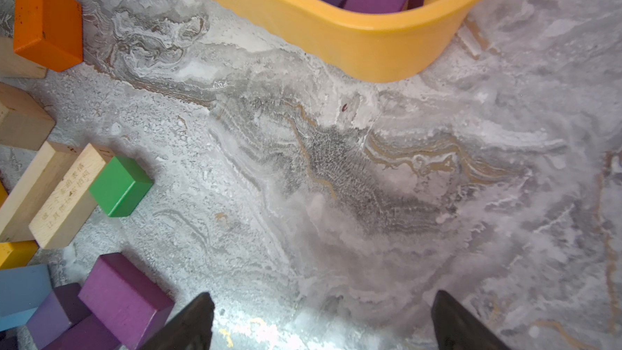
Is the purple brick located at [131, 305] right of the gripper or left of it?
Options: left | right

left

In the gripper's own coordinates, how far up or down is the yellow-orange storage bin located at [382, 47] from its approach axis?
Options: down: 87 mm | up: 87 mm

up: 87 mm

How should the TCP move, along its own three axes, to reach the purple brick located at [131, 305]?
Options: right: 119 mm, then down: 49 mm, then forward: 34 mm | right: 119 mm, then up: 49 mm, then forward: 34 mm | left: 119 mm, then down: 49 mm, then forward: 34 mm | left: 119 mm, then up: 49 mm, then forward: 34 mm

left: 119 mm, then down: 49 mm, then forward: 34 mm

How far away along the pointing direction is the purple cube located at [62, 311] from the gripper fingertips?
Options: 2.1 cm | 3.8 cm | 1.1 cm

3.8 cm

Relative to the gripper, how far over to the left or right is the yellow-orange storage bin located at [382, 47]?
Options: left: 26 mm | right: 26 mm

right: 26 mm

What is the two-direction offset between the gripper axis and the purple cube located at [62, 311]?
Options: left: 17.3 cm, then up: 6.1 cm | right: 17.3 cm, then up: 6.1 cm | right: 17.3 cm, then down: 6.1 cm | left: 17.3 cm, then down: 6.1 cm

left: 17.3 cm, then down: 6.1 cm

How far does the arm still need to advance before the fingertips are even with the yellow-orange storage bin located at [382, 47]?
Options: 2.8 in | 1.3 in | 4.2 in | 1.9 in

1.9 in

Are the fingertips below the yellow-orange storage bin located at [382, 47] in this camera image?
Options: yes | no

yes

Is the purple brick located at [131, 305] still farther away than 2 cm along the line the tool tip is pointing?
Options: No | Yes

Yes

